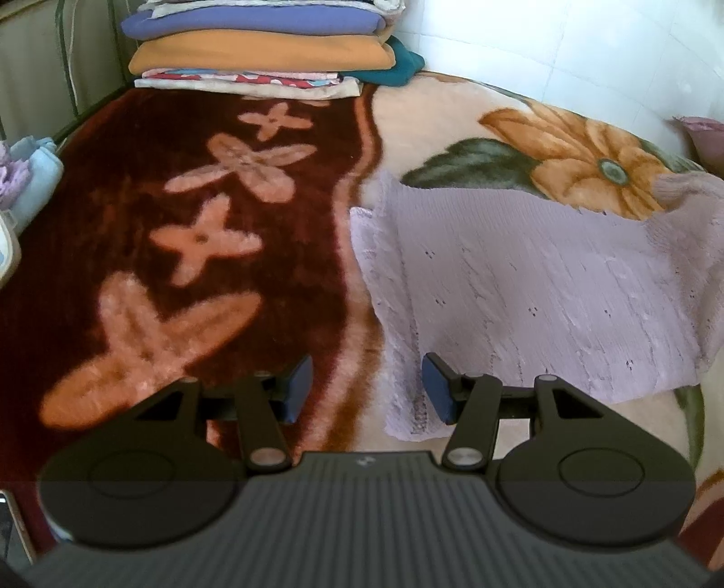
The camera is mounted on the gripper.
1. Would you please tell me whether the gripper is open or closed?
The gripper is open.
2. Is the plush floral blanket at column 190, row 235 nearer to the camera than the white tiled wall at column 543, row 40, or the other way round?
The plush floral blanket is closer to the camera.
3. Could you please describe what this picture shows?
A robot gripper is over a bed covered with a floral blanket, with a pale lilac knitted garment laid out on it and a stack of folded fabrics at the back.
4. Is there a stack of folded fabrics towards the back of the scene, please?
Yes, there is.
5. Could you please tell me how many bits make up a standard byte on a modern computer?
A standard byte is made up of eight bits.
